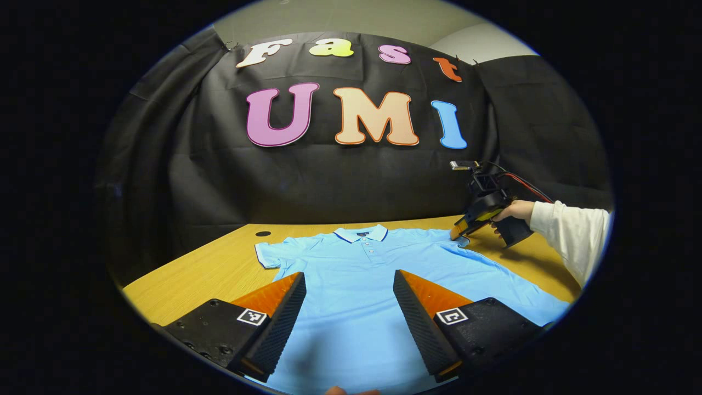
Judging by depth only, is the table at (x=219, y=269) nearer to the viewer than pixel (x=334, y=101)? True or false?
True.
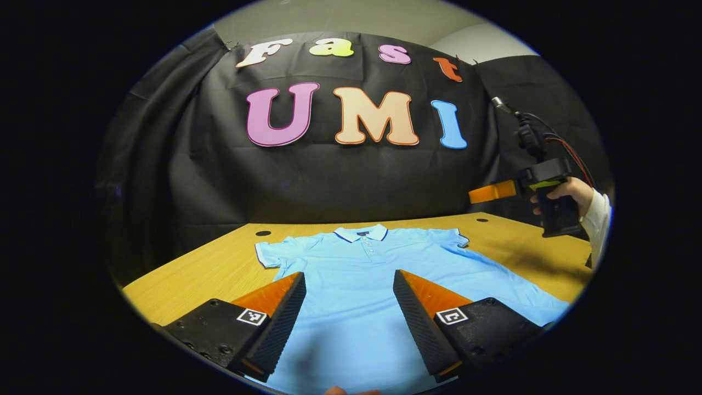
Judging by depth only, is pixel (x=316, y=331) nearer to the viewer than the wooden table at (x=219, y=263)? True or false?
True.
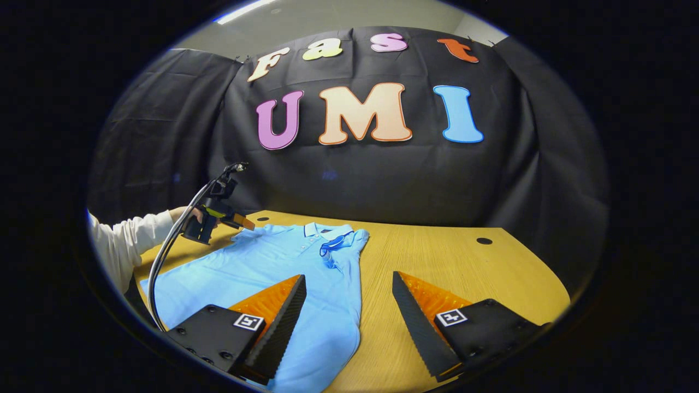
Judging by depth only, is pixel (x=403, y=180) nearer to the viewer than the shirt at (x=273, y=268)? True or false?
False.
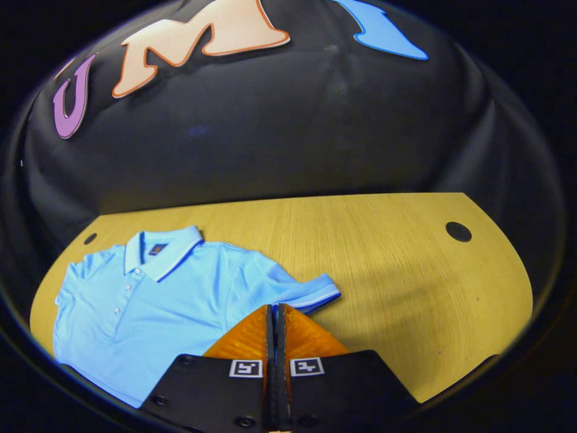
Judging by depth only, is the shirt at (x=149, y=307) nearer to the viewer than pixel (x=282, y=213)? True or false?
True.
